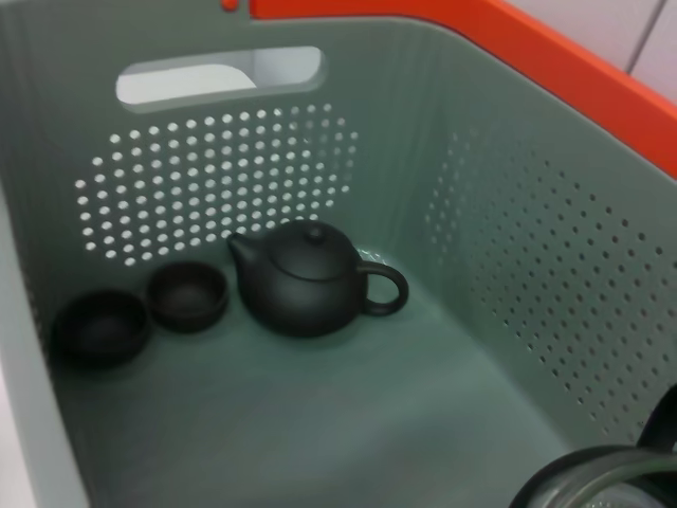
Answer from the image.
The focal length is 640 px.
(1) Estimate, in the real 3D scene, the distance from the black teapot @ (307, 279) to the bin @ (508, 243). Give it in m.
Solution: About 0.115 metres
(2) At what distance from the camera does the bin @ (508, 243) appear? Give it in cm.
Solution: About 36.1 centimetres
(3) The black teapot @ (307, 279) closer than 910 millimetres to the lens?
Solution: Yes
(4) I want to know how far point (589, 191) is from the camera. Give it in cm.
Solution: About 30.7 centimetres
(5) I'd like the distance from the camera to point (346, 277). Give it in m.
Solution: About 0.376 metres
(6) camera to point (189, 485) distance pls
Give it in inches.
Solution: About 12.5 inches
